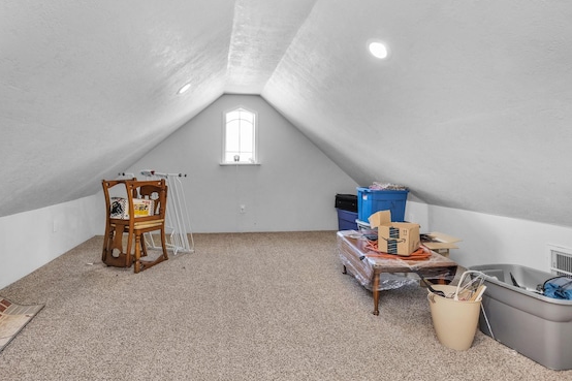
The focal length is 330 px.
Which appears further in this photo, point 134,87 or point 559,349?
point 134,87

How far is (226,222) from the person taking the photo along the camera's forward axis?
529 centimetres

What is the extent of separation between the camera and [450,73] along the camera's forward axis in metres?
1.80

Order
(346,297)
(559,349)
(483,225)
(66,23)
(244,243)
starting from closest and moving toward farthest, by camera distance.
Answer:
(66,23) → (559,349) → (346,297) → (483,225) → (244,243)

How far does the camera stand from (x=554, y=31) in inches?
49.1

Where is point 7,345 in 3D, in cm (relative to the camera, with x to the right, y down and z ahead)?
(-162, 90, 184)

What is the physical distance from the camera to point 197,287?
9.46ft

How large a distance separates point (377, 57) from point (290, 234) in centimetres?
351

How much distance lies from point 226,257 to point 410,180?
2.26 m

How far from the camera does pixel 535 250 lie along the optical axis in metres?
2.72

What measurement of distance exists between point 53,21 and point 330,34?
65.9 inches

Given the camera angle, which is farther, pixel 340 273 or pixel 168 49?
pixel 340 273

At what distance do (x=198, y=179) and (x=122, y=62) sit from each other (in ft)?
11.2

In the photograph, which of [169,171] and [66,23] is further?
[169,171]

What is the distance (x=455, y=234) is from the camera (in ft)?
11.9

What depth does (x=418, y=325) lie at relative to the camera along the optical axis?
226cm

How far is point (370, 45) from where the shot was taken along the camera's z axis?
2057 mm

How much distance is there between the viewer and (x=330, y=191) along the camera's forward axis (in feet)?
18.2

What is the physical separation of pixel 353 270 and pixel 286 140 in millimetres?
3012

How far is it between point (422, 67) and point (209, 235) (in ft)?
13.0

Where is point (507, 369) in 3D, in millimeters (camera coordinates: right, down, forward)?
(1148, 928, 1798)

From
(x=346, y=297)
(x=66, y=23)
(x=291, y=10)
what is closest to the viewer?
(x=66, y=23)

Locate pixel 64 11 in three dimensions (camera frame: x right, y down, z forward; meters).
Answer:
(-0.83, -0.67, 1.16)
